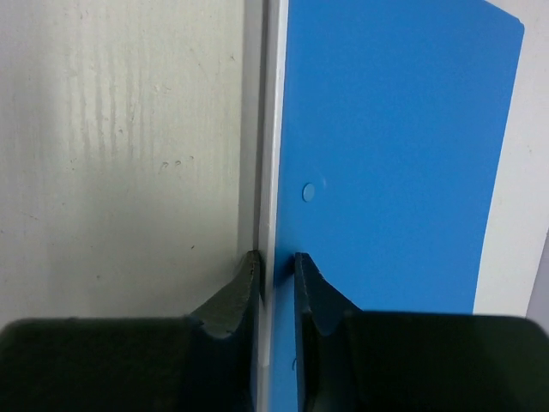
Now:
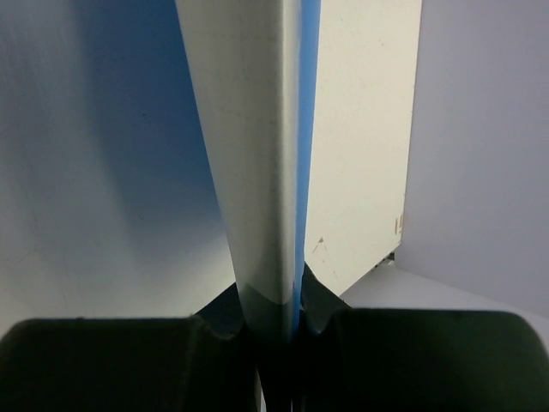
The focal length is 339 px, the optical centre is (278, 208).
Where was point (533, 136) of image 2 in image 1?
out of view
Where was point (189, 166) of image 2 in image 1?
hidden
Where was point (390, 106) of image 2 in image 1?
[526, 230]
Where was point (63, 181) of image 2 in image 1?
hidden
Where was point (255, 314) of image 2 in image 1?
on the gripper
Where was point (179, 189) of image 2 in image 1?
hidden
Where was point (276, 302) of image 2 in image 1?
moved
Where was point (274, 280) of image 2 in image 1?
moved
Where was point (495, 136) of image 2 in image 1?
out of view
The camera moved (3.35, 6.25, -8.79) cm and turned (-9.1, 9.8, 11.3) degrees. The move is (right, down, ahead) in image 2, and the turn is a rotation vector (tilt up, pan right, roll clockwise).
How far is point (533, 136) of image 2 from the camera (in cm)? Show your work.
Same point in image 1: out of view, so can't triangulate
Estimated depth ≈ 44.4 cm
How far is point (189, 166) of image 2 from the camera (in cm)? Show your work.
Same point in image 1: hidden, so can't triangulate
Estimated depth ≈ 24.6 cm
